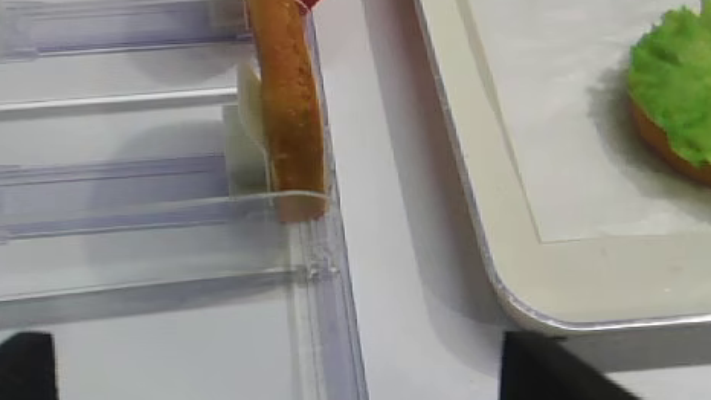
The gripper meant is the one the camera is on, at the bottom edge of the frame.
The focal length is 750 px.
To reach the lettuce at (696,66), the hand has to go right.
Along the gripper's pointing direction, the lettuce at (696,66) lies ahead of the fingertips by 247 mm.
